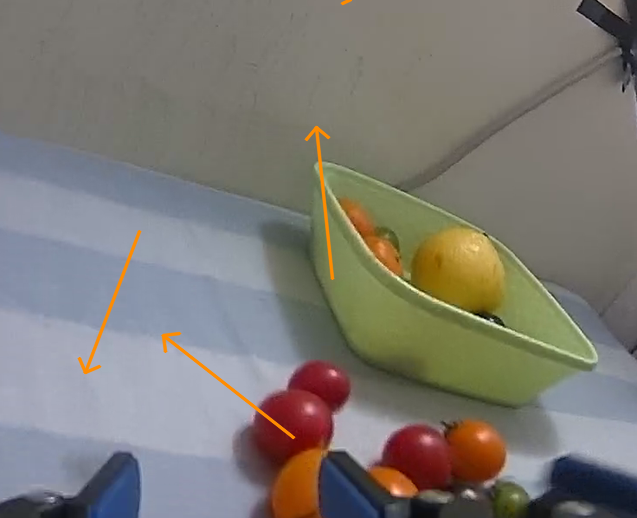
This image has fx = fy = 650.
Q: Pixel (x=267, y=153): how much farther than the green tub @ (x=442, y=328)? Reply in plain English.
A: By about 14.8 centimeters.
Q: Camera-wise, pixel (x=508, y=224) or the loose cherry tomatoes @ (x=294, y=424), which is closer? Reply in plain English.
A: It looks like the loose cherry tomatoes @ (x=294, y=424) is nearer.
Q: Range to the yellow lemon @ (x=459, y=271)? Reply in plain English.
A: I'd estimate 42.1 centimeters.
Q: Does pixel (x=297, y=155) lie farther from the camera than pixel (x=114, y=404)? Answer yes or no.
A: yes
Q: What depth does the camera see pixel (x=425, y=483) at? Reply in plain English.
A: That's 26.0 centimeters.
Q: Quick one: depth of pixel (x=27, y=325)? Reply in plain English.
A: Pixel (x=27, y=325) sits about 23.8 centimeters away.
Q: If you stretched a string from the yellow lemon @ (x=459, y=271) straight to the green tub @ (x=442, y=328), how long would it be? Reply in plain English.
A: Around 10.6 centimeters.
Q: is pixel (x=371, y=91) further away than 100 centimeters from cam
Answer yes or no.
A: no
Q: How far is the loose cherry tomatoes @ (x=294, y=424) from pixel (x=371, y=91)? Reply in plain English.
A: 30.4 centimeters or so.
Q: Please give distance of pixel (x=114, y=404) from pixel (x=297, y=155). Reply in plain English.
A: Roughly 29.3 centimeters.
